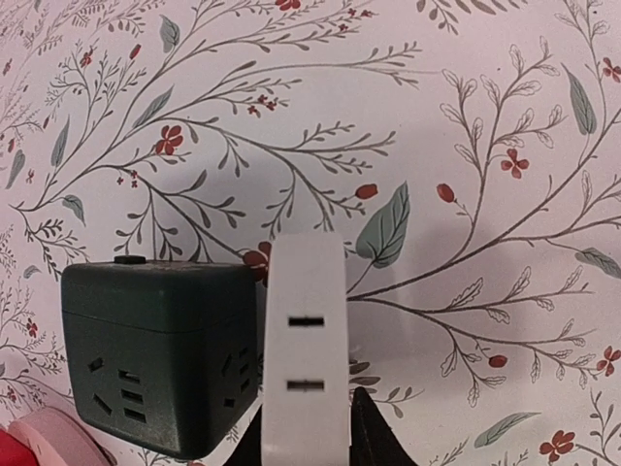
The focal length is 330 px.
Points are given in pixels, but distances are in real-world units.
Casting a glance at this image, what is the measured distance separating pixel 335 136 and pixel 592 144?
0.117m

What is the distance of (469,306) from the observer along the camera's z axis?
0.380ft

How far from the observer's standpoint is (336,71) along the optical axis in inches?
5.10

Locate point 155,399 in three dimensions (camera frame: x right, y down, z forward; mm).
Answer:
(-43, 46, 75)

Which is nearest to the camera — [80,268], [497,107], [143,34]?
[80,268]

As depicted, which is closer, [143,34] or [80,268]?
[80,268]

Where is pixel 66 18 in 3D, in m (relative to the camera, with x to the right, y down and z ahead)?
(-0.192, -0.166, 0.172)

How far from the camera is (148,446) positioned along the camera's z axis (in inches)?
3.01

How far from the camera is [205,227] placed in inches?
5.39

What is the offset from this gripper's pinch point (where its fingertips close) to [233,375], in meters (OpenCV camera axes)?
(-0.027, -0.005, 0.007)

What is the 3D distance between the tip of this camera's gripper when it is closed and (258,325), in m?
0.047

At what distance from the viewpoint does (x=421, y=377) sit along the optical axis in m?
0.118

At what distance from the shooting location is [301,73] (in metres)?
0.132

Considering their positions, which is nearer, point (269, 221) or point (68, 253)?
point (269, 221)

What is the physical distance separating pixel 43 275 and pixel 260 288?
0.492 ft

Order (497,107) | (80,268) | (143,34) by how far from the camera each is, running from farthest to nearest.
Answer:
1. (143,34)
2. (497,107)
3. (80,268)

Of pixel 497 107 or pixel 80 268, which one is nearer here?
pixel 80 268

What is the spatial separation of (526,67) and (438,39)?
0.043 m

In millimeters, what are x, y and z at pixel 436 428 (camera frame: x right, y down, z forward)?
(52, 82, 115)

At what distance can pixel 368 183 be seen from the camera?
0.125 meters

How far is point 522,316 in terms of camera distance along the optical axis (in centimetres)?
11.1

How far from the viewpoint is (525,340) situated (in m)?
0.110

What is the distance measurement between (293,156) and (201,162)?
4.2 cm

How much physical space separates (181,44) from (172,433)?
0.172m

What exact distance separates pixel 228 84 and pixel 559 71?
0.155 meters

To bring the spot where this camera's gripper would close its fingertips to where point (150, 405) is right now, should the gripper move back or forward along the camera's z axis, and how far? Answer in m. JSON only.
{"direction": "back", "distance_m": 0.018}

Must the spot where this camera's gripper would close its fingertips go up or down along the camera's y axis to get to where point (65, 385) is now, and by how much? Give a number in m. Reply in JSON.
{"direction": "down", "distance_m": 0.045}
